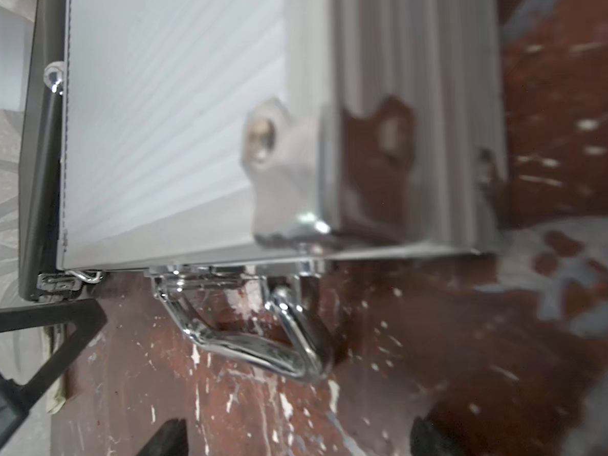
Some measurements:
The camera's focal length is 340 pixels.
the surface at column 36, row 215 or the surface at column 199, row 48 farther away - The surface at column 36, row 215
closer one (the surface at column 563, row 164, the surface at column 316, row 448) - The surface at column 563, row 164
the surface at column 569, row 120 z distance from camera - 77 mm
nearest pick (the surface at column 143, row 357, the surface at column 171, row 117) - The surface at column 171, row 117
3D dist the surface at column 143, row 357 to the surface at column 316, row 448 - 190 mm
